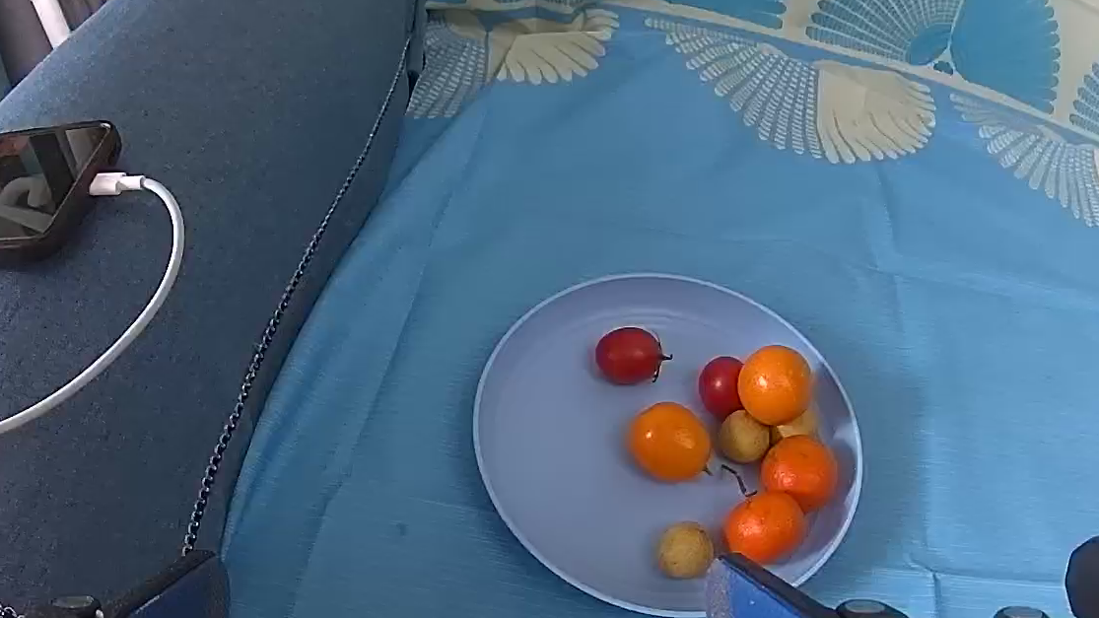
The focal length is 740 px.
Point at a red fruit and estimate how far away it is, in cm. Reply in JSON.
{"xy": [629, 354], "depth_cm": 36.5}
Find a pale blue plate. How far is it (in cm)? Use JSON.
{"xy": [543, 452], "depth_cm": 34.9}
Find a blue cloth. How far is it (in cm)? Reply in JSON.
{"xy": [592, 216], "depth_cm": 45.2}
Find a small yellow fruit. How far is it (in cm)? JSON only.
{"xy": [683, 549], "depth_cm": 30.5}
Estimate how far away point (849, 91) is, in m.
0.503
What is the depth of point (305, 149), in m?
0.386
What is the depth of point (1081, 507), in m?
0.312
